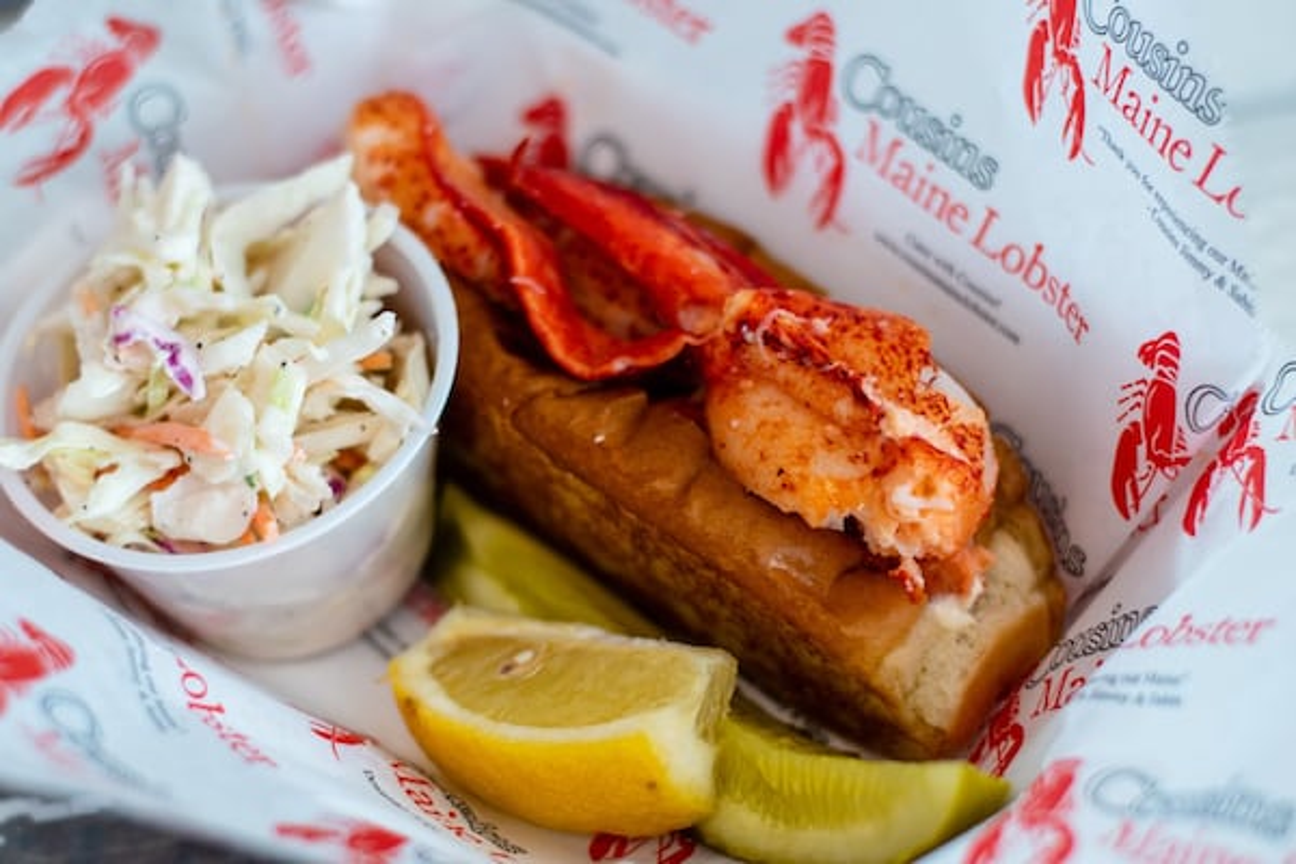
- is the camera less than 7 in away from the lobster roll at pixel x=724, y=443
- No.
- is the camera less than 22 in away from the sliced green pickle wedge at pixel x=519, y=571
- Yes.
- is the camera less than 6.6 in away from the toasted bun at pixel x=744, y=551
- No.
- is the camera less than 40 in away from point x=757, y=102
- Yes.
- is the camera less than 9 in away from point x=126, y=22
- No.
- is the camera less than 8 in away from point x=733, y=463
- No.
